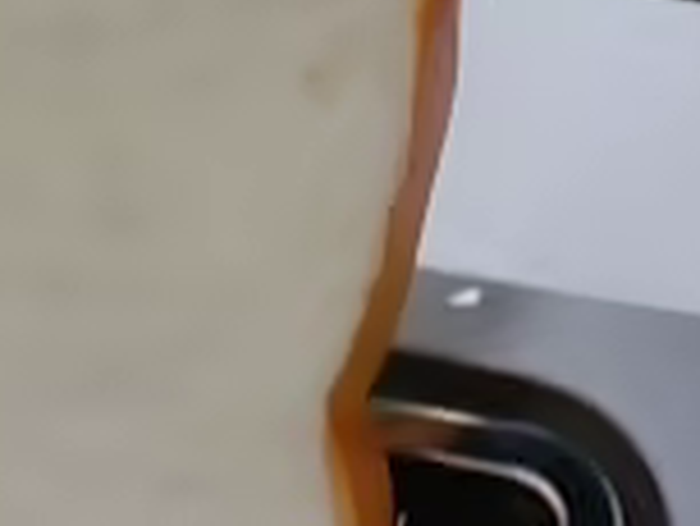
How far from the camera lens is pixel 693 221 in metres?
0.415

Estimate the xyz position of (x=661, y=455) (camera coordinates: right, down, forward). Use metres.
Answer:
(0.032, 0.020, 0.142)

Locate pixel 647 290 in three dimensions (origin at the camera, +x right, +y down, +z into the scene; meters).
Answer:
(0.085, 0.008, 0.401)

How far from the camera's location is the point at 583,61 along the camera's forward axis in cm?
45.6

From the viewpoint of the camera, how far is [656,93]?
446 mm

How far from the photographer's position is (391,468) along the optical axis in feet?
0.480

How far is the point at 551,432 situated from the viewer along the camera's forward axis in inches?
5.72

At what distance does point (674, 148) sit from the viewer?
1.419ft

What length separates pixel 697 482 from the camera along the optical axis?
0.140 metres

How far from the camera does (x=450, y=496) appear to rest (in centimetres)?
14.4

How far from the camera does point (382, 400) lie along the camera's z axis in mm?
149
